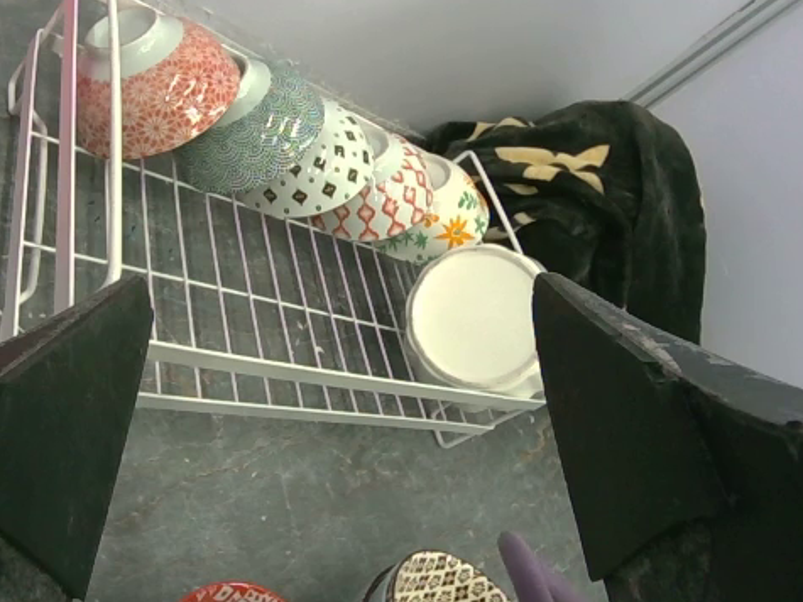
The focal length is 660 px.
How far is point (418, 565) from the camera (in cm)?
36.6
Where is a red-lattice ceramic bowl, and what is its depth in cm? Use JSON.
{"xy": [178, 75], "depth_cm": 39.1}
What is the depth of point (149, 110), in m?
0.39
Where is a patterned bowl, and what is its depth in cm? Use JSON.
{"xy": [264, 134], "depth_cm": 43.8}
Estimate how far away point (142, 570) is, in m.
0.34
